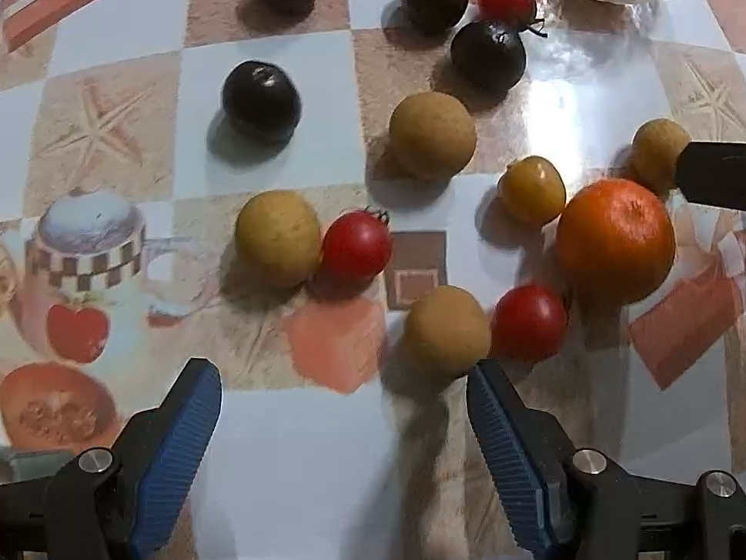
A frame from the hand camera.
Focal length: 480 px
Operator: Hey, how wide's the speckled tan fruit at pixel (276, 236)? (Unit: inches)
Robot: Approx. 1.0 in.
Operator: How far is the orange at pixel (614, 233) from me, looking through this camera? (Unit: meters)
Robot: Approx. 0.117 m.
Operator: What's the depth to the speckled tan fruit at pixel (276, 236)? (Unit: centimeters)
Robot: Approx. 12.7 cm.
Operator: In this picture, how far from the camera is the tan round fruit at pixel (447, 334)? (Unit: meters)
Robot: Approx. 0.122 m.
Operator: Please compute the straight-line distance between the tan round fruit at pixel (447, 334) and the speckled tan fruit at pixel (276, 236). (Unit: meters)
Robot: Approx. 0.052 m.
